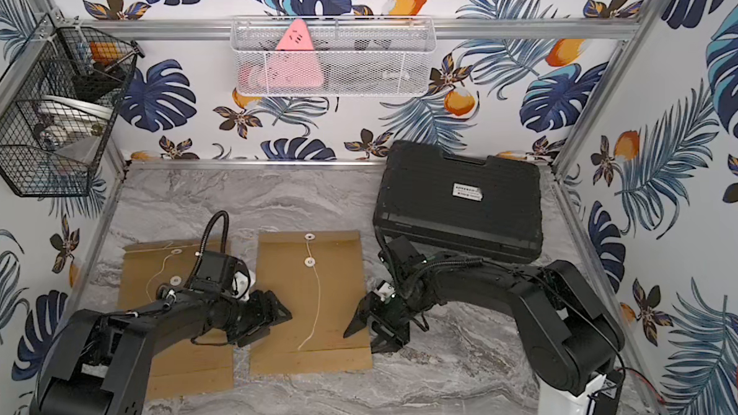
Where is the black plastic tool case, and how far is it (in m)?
(493, 203), 1.071 m
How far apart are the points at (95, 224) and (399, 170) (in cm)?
77.1
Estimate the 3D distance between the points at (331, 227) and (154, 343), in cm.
66.2
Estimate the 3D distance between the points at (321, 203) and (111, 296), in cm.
52.9
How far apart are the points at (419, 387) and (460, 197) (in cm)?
44.1
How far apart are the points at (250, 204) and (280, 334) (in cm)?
35.2
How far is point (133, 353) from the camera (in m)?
0.48
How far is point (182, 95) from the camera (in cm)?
112.2
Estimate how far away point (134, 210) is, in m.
1.15
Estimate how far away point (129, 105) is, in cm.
114.1
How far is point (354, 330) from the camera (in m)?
0.86
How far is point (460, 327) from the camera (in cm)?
95.0
